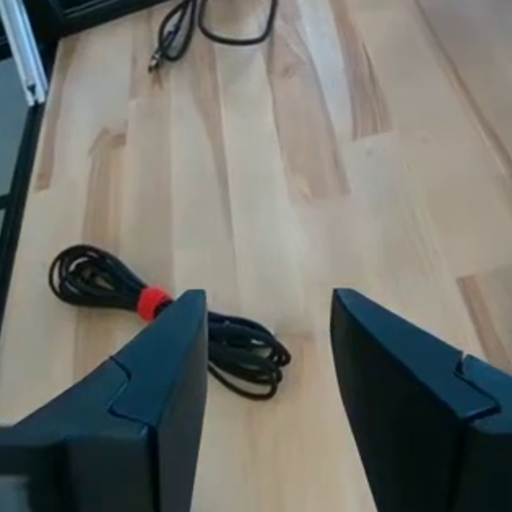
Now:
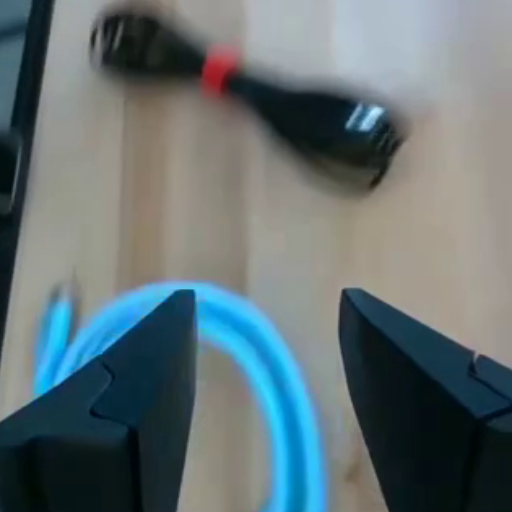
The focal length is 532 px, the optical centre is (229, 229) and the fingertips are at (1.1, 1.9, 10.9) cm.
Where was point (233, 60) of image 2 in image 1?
[162, 295]
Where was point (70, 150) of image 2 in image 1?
[28, 364]
